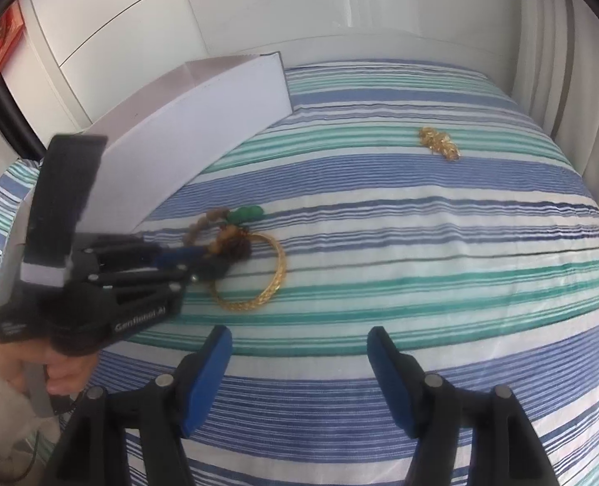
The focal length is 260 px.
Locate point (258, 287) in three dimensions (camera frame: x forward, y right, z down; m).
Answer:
(0.187, -0.030, 0.033)

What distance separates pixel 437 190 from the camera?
204mm

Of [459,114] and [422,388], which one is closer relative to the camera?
[422,388]

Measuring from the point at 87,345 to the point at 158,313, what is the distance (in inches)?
1.77

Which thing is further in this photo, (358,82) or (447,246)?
(358,82)

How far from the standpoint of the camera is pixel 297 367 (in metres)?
0.148

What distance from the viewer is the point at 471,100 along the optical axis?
0.301 m

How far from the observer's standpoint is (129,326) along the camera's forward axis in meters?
0.101

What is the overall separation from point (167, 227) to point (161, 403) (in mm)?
223

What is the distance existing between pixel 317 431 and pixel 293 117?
13.84 inches

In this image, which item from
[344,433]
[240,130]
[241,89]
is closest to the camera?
[344,433]

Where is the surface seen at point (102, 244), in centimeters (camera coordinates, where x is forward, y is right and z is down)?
(15.2, -14.9, -0.1)

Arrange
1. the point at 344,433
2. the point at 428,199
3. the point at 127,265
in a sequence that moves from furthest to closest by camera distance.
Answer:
the point at 428,199, the point at 127,265, the point at 344,433

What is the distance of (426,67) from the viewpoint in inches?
15.68

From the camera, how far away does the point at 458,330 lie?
0.137 m

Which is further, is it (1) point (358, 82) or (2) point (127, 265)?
(1) point (358, 82)

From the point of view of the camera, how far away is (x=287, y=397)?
0.451 feet

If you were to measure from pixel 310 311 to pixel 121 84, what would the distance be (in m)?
0.800

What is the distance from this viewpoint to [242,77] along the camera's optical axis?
0.251 m

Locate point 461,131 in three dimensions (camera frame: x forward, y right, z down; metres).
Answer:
(0.253, 0.201, -0.142)

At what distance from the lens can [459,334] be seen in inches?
5.32

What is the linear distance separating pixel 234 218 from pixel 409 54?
54.6 centimetres

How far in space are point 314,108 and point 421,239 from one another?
25.1 cm
